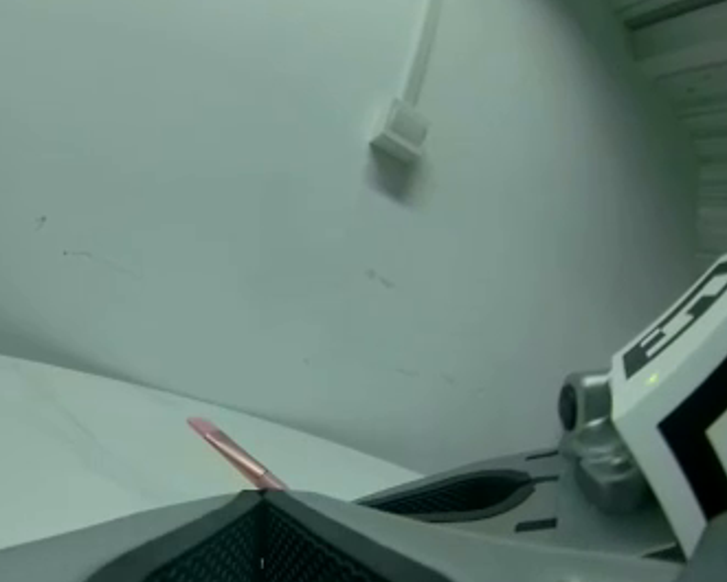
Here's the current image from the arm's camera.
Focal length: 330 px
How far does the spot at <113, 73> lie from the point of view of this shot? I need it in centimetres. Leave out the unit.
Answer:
39.3
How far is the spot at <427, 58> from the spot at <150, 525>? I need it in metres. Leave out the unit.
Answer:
0.841
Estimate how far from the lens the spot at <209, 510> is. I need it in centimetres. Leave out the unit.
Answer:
7.5
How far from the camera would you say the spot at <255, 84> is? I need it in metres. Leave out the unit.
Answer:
0.506
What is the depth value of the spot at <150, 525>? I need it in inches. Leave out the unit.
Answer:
2.3
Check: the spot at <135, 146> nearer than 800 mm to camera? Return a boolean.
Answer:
true
